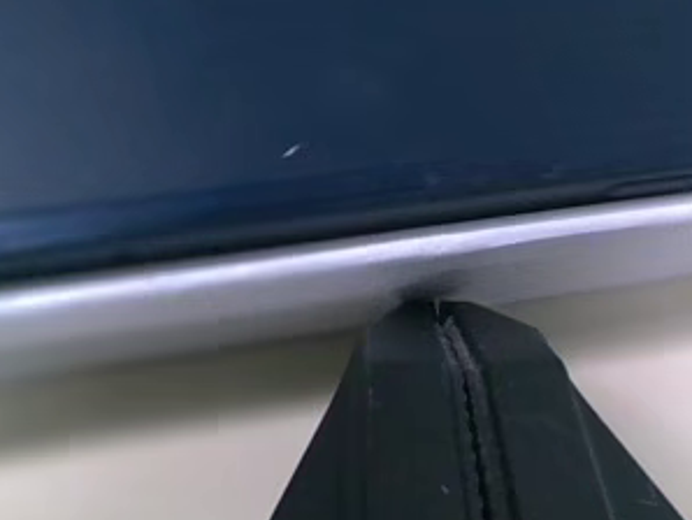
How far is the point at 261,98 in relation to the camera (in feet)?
0.288

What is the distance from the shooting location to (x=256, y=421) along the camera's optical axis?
96 mm

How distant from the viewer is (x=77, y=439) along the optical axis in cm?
9.4

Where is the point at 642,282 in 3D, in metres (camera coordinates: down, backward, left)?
(0.003, -0.107, -0.035)

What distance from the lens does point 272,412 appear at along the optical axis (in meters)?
0.096

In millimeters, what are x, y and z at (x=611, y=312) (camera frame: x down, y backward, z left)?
(6, -106, -31)

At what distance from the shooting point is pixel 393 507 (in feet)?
0.203

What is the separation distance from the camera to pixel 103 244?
8.1 centimetres

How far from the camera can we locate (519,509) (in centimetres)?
6.2

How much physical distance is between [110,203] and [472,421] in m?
0.037

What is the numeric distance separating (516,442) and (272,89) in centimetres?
4.1

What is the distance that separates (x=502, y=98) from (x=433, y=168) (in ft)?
0.036

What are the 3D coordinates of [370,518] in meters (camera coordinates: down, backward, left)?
(0.017, -0.061, -0.002)

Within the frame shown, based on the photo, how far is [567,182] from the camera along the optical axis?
0.293 ft

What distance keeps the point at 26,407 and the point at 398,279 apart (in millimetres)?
41

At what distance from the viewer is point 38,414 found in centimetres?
9.5
